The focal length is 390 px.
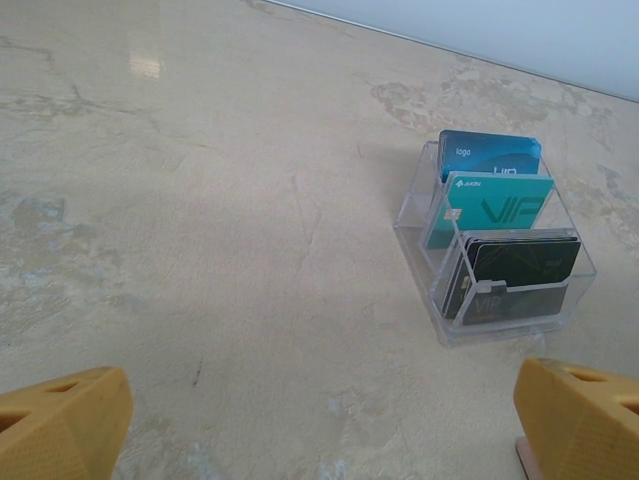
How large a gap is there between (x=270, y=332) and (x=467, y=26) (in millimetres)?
539

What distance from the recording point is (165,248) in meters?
0.232

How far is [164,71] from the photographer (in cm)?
33.2

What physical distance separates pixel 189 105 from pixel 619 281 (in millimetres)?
389

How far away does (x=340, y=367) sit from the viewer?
217 millimetres

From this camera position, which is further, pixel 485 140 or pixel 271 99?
pixel 271 99

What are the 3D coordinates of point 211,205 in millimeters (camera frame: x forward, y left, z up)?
(260, 70, 21)

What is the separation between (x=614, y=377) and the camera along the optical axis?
0.079 metres

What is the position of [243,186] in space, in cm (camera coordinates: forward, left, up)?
(27.8, 5.2, 3.6)

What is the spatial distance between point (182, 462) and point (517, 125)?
0.462 metres

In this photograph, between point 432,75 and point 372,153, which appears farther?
point 432,75

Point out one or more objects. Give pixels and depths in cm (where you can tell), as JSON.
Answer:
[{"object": "teal card", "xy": [499, 205], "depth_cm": 26.2}, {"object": "blue card", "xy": [489, 155], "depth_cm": 26.7}, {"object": "clear acrylic card stand", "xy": [431, 285]}]

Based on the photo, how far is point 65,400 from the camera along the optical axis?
74mm

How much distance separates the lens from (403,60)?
0.467 metres

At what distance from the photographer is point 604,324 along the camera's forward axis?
29.3 cm

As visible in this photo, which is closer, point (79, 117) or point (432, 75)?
point (79, 117)

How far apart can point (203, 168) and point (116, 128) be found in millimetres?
70

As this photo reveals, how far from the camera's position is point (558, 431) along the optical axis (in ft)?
0.260
